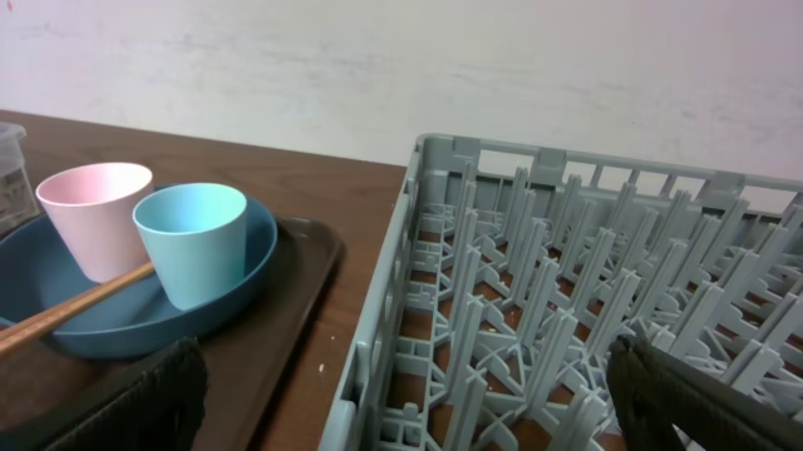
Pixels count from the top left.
Question: Which direction, left or right, aligns the end effector with the brown tray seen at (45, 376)?
Answer: Going by the photo, left.

Question: For alignment with the brown tray, how much vertical motion in the tool frame does the gripper need? Report lengths in millimetres.
Answer: Move 131mm down.

Question: I need to know which of the pink cup and the chopstick is closer to the gripper fingertips.
Answer: The chopstick is nearer.

Question: How far ahead of the fingertips is the brown tray, measured along the gripper's pointing direction? Report lengths in millimetres.
Answer: About 126mm, forward only.

